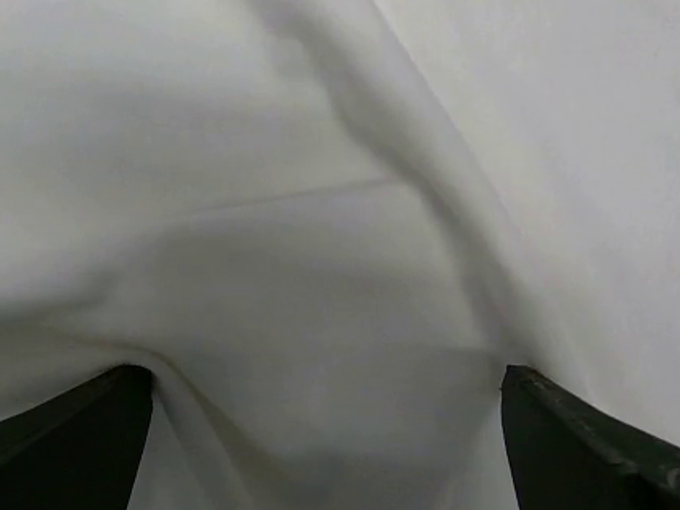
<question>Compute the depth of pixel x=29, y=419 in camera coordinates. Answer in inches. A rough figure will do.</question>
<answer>~4 in</answer>
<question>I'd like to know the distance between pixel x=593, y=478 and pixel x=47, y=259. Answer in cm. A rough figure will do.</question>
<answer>~12 cm</answer>
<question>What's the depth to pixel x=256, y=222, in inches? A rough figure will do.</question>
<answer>~6 in</answer>
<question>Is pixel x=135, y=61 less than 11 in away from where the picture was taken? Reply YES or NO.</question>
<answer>YES</answer>
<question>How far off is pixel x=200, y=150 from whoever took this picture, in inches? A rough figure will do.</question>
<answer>~6 in</answer>
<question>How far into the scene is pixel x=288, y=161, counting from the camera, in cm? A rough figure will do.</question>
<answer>~15 cm</answer>
